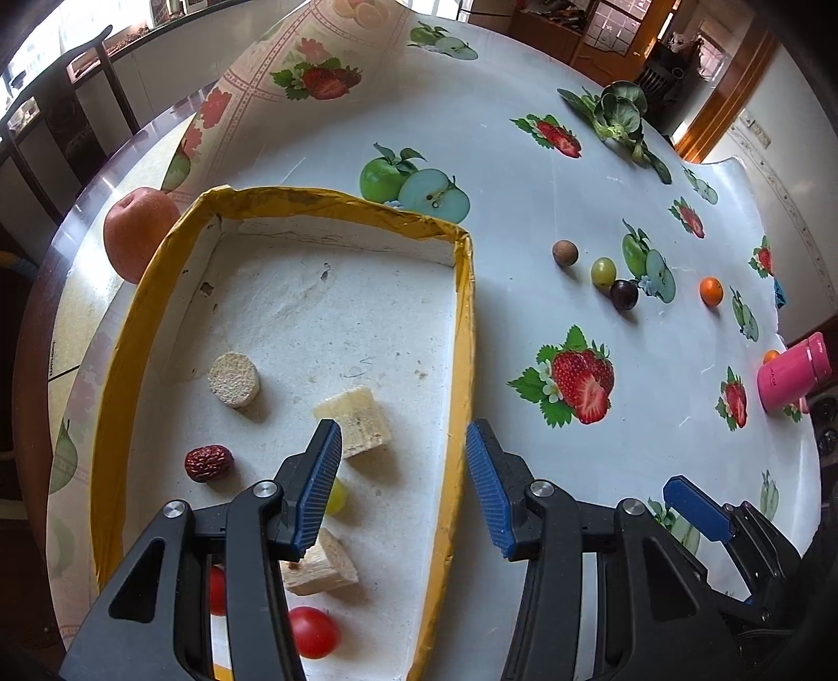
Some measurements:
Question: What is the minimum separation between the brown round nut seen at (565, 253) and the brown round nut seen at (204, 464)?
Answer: approximately 10 inches

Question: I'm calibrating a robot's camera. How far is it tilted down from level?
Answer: approximately 66°

